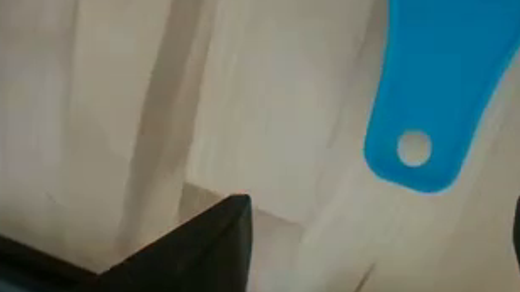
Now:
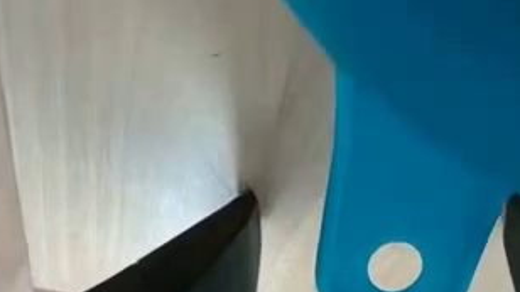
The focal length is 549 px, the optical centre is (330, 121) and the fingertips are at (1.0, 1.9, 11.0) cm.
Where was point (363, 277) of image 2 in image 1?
[395, 153]
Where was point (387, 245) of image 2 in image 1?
[410, 132]
